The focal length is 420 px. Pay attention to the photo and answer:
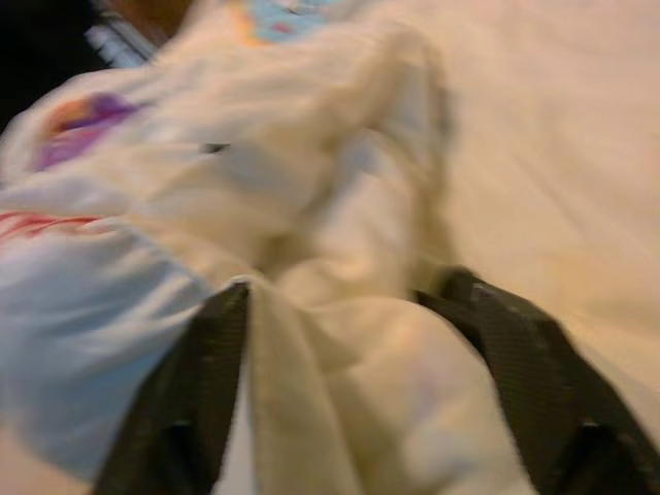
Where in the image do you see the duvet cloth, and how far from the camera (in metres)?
[352, 391], 0.118 metres

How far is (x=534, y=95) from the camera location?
0.770ft

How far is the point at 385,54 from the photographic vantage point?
0.245m

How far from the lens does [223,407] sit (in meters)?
0.086

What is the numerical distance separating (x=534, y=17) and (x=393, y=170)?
0.167 m

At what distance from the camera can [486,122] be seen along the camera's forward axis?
23.9 centimetres

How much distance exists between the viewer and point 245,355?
0.327 feet

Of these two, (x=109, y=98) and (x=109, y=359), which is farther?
(x=109, y=98)

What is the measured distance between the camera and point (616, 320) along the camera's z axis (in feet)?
0.481

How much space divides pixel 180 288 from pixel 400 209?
109 mm

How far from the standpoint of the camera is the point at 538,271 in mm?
171

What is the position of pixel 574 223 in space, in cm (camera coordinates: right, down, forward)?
(10.5, -0.9, 17.8)

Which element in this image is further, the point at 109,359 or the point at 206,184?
the point at 206,184

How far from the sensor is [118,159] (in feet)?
0.584

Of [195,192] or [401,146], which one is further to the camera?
[401,146]

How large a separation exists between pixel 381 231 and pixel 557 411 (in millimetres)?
118

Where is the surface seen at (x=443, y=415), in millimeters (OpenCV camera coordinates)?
(29, 44, 107)

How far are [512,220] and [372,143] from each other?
7.9cm
